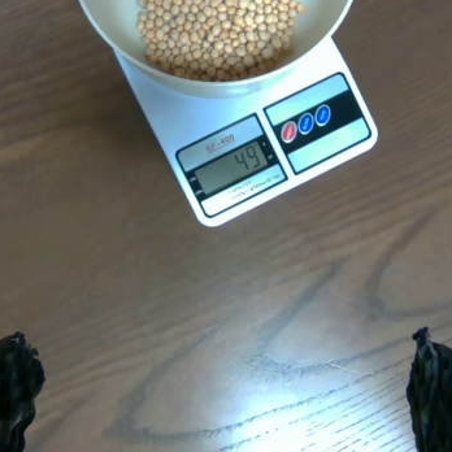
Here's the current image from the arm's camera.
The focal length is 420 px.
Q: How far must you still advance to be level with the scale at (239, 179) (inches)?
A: I'd say 9 in.
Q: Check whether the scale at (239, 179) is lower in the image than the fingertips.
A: Nope.
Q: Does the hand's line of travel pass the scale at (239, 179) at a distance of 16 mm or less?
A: Nope
